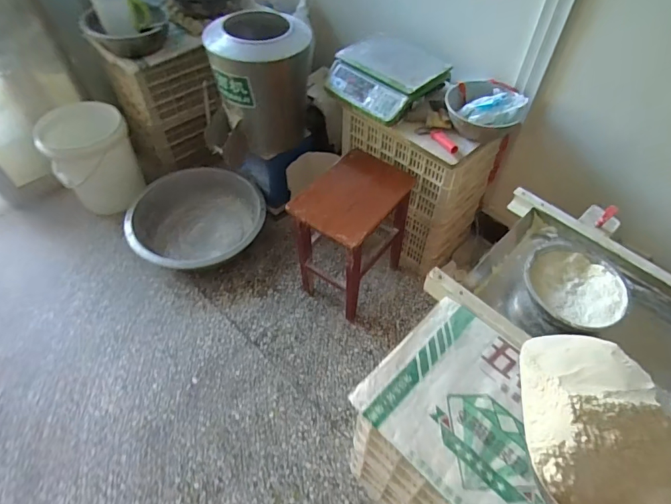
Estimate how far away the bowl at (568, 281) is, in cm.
107.5
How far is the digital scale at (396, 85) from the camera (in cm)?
145.3
